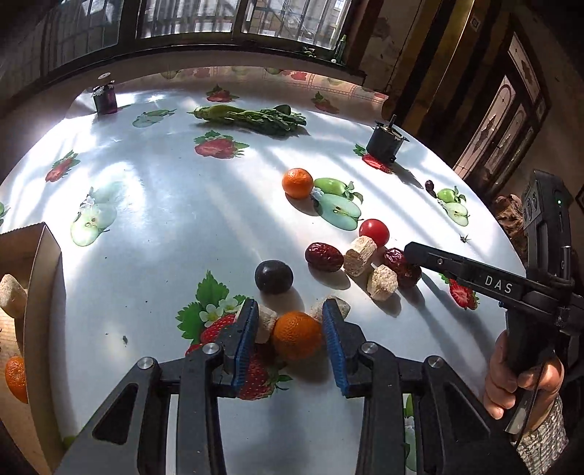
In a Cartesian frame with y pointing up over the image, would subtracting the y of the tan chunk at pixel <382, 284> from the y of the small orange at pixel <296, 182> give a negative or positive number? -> positive
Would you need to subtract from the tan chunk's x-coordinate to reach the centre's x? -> yes
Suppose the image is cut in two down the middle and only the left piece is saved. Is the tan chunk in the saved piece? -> no
